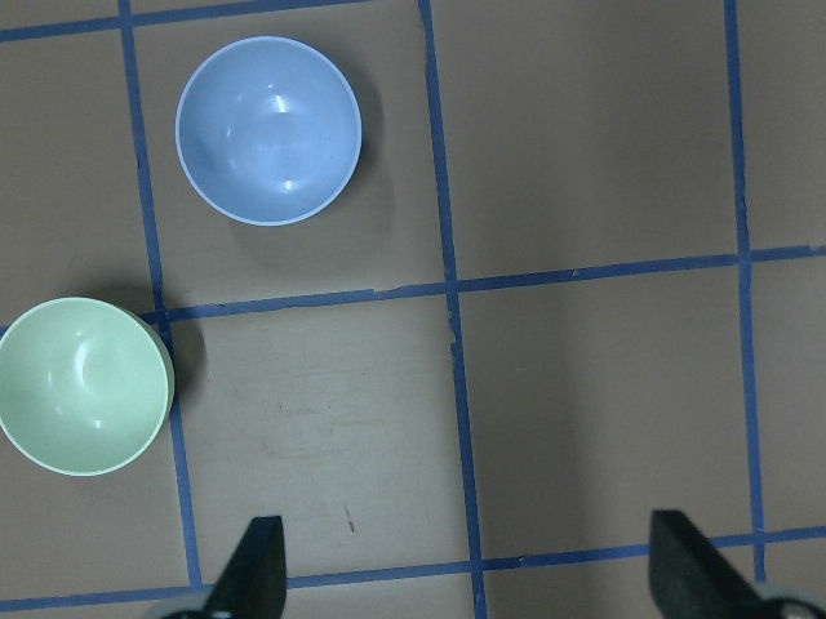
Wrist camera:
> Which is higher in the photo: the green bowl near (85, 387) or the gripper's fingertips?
the green bowl near (85, 387)
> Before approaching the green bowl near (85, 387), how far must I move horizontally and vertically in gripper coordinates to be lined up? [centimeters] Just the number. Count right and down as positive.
-28.9, 4.3
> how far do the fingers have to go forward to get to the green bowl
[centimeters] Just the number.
33.0
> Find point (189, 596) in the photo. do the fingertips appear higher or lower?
higher
